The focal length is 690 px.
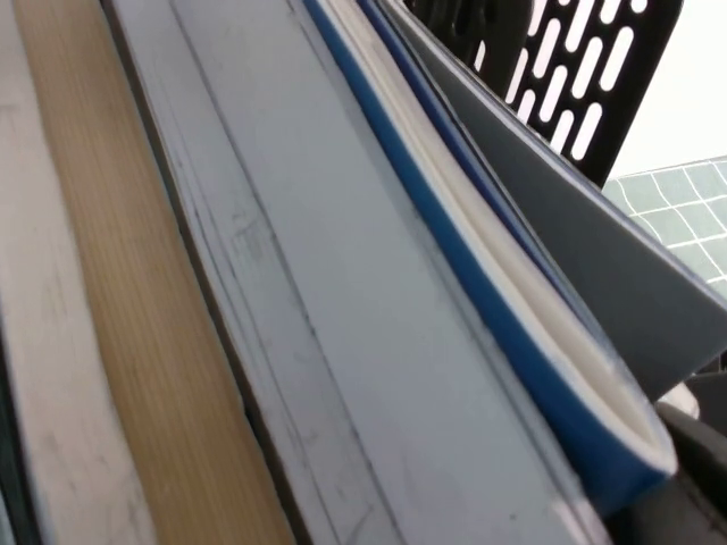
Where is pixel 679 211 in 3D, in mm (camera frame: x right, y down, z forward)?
(312, -67, 693)

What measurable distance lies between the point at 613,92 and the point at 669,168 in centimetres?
48.0

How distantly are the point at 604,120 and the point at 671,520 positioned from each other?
261 mm

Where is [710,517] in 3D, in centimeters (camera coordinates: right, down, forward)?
(3.9, 2.7, 7.9)

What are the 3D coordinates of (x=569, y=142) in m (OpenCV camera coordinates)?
(0.095, -0.064, 0.326)

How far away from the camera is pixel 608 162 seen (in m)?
0.313

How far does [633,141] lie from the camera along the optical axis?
2.093 feet

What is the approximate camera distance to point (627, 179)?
69.7 centimetres

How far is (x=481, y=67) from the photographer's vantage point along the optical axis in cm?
27.8

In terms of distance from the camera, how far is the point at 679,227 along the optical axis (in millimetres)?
676

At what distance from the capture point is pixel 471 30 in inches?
10.94

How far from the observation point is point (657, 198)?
2.279 feet

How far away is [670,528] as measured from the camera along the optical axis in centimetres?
7.6

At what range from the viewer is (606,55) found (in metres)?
0.298
